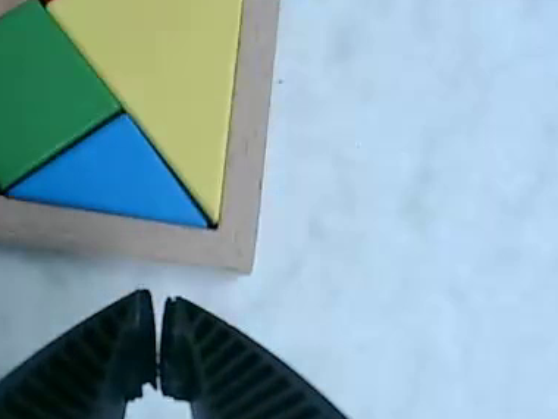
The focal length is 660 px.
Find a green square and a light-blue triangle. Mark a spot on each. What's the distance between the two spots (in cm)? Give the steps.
Green square: at (15, 87), depth: about 16.2 cm
Light-blue triangle: at (109, 172), depth: about 16.1 cm
Difference across the image: about 3.1 cm
Depth difference = 16.2 - 16.1 = 0.1 cm
Total distance = sqrt(difference across the image^2 + depth difference^2) = sqrt(3.1^2 + 0.1^2) = 3.1 cm
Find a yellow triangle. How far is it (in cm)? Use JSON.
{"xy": [162, 37], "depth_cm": 16.8}
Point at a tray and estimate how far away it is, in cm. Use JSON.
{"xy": [37, 228], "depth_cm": 16.0}
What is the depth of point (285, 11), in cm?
17.8
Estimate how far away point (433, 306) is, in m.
0.170
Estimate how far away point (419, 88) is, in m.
0.181
